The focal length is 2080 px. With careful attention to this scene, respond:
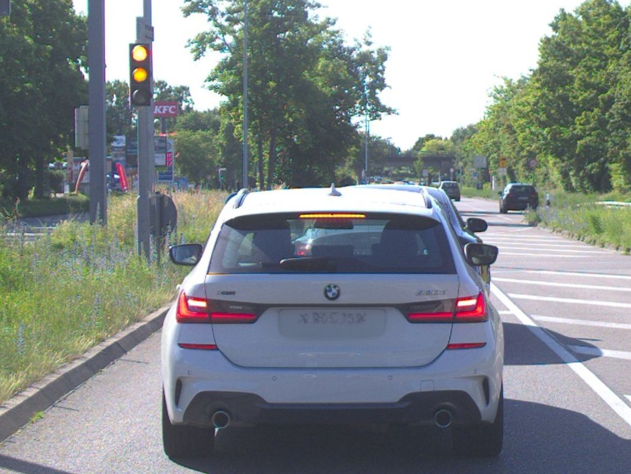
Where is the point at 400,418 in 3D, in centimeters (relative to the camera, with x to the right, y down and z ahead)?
(42, 89, 1027)

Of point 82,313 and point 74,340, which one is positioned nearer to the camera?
point 74,340

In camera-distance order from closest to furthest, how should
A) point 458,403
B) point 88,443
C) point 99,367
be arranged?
point 458,403 < point 88,443 < point 99,367

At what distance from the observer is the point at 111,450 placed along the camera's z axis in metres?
11.7

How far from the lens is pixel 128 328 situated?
18.9 metres

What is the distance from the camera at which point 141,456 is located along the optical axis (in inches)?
453

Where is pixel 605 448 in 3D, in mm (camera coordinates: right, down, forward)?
(1651, 1190, 11786)

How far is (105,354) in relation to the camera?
16.7m

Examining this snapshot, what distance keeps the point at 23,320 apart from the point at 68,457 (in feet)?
16.4

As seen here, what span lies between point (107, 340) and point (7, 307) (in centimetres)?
102

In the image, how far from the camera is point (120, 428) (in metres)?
12.8

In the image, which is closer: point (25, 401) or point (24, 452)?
point (24, 452)

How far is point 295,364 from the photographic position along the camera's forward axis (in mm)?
10356

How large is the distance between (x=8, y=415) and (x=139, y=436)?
90 centimetres

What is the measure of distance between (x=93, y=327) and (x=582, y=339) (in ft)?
16.3

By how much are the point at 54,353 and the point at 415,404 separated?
5.43 m

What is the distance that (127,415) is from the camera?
530 inches

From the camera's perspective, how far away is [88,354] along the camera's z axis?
639 inches

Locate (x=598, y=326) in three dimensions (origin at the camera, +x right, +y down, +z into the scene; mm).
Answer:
(2953, 930, 21643)

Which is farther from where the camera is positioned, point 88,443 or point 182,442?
point 88,443

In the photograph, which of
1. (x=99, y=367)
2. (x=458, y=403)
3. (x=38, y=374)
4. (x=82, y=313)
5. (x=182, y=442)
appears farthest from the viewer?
(x=82, y=313)

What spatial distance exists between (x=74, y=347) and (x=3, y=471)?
17.4 ft

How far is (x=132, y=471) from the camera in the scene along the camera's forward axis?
1093 cm
